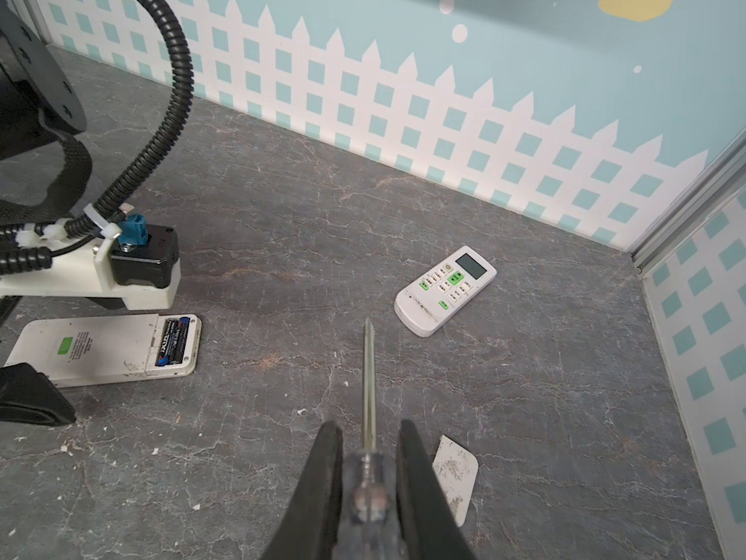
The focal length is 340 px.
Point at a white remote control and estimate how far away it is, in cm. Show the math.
Pixel: (433, 297)
Opposite edges: (427, 272), (460, 308)
Apparent size = √((460 - 427)² + (308 - 272)²) = 49 px
True size ≈ 5.4 cm
Distance from the camera = focal length × true size / apparent size = 340 × 5.4 / 49 = 37.5 cm
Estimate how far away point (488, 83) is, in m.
0.498
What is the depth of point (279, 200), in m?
0.480
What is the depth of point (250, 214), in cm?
45.3
